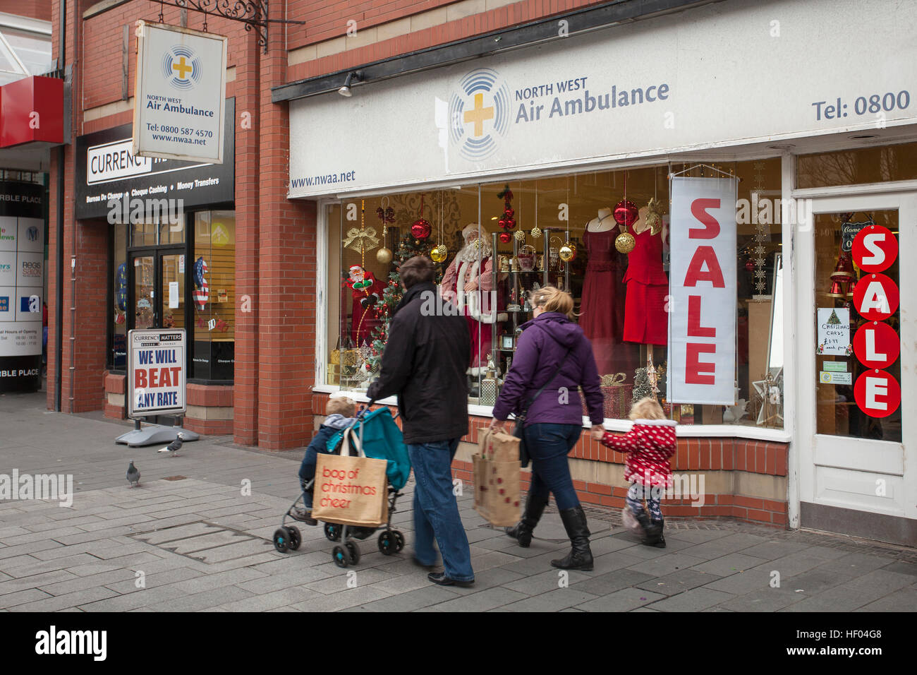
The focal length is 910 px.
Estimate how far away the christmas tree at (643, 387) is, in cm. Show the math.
Endpoints: (639, 367), (642, 398)
Physical span ≈ 27.4 cm
Span in pixels = √((642 - 639)² + (398 - 367)²) = 31 px
Depth = focal length · physical span / span in pixels = 910 · 27.4 / 31 = 804.3 cm
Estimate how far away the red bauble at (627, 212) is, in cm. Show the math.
Endpoints: (625, 198), (625, 226)
Physical span ≈ 25.0 cm
Span in pixels = 226 - 198 = 28 px
Depth = focal length · physical span / span in pixels = 910 · 25.0 / 28 = 812.5 cm
